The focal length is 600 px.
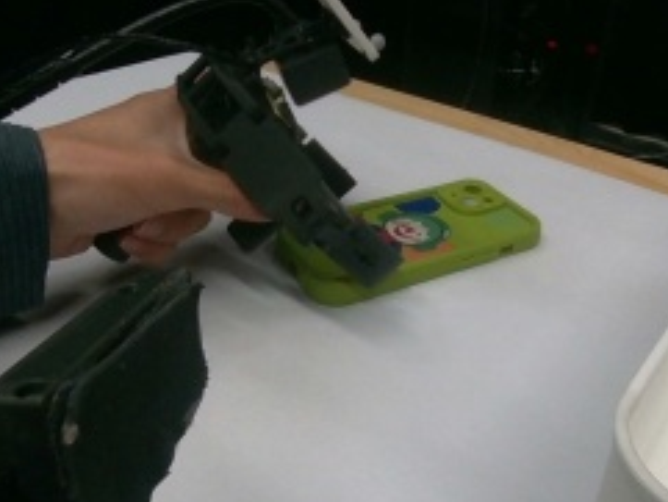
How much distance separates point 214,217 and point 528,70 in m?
1.75

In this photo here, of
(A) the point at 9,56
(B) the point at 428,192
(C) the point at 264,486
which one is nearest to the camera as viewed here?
(C) the point at 264,486

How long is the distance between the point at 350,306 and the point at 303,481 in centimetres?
10.6

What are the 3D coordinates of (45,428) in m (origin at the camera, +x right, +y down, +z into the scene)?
(-0.029, 0.018, 0.063)

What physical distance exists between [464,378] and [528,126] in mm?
1906

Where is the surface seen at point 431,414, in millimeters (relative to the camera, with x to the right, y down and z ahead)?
(41, 69, 248)

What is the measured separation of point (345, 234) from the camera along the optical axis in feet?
0.89

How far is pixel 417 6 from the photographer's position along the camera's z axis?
5.113ft

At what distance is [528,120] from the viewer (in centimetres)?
198.9

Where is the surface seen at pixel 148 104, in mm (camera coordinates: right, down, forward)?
(-85, -68, 291)

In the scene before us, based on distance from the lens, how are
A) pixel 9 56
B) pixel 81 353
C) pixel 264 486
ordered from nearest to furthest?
1. pixel 81 353
2. pixel 264 486
3. pixel 9 56

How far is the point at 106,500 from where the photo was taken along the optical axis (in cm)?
7.1

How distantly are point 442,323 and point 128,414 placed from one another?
23.8 cm

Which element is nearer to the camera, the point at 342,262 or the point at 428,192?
the point at 342,262

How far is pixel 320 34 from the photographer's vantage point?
0.936 feet

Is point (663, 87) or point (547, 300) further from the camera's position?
point (663, 87)

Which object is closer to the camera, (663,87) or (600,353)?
(600,353)

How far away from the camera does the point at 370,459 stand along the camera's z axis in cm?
23.1

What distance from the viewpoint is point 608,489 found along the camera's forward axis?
122 millimetres

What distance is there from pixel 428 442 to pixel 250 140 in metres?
0.14

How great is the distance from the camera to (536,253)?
351 millimetres

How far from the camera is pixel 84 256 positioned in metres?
0.35

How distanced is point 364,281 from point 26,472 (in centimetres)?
23.2
